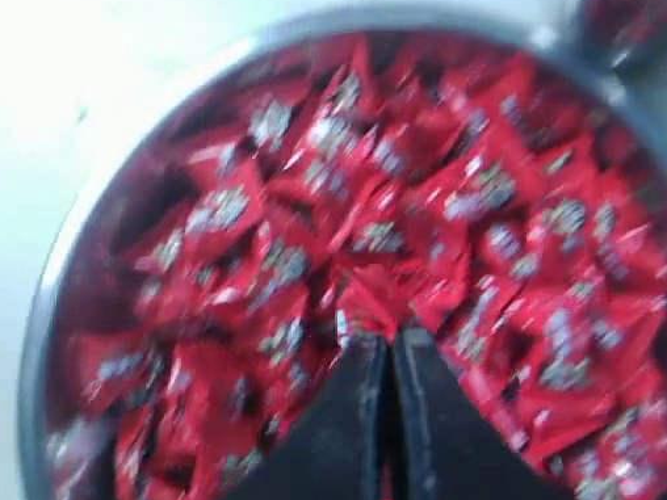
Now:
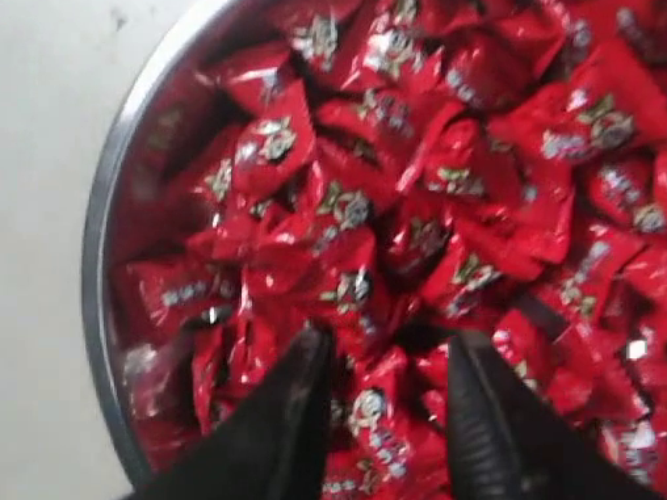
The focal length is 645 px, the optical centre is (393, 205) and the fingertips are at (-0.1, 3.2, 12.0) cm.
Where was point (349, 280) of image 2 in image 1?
[284, 331]
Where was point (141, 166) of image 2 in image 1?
[97, 234]
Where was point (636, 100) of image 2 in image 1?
[516, 166]
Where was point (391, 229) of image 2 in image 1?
[320, 288]
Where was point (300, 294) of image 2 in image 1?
[236, 350]
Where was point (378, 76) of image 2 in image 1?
[319, 153]
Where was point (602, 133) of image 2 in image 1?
[491, 193]
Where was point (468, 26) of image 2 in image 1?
[395, 111]
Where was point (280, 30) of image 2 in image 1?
[239, 115]
